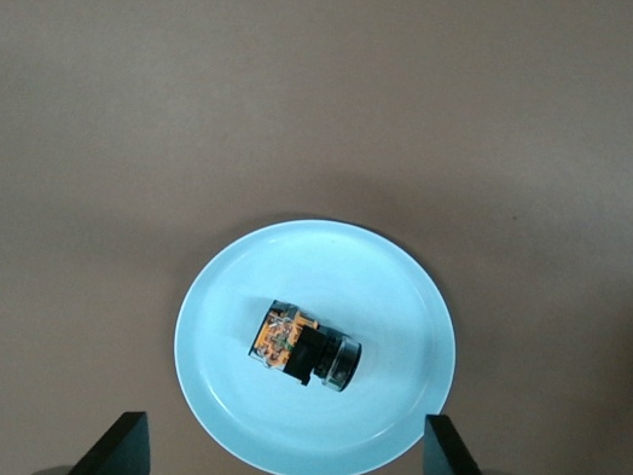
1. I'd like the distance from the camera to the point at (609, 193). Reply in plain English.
The depth is 29.8 cm.
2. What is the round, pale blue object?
It is a plate.
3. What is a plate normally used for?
Serving or holding food.
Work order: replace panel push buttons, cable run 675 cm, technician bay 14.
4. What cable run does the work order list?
The work order lists a cable run of 675 cm.
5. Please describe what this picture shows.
A light blue plate on a plain brownish surface holds a small black, orange and clear device, with two dark gripper fingers at the bottom edge.
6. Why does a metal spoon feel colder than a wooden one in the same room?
Metal conducts heat away from your hand faster than wood does.
